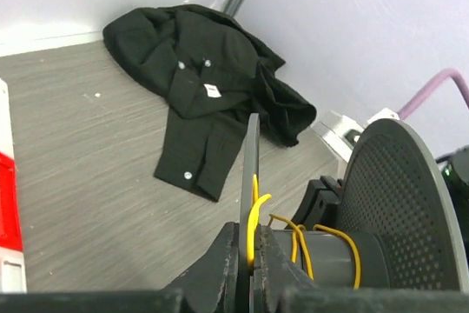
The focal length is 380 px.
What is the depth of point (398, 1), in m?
0.662
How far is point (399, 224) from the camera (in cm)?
14.9
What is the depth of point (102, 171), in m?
0.540
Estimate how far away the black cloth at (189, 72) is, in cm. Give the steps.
True span ≈ 30.9 cm
Edge pixels: (148, 8), (239, 149)
Apparent span = √((239 - 148)² + (149 - 8)²) = 168 px
Depth = focal length · true span / apparent span = 380 · 30.9 / 168 = 69.9 cm
